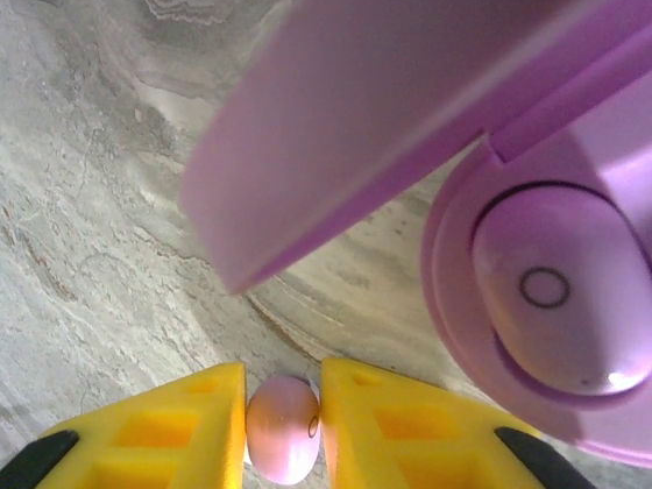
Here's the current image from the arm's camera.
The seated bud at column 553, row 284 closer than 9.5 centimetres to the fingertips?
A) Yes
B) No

A

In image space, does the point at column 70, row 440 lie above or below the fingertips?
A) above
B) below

B

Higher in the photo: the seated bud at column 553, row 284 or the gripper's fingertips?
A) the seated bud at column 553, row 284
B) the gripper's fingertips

A

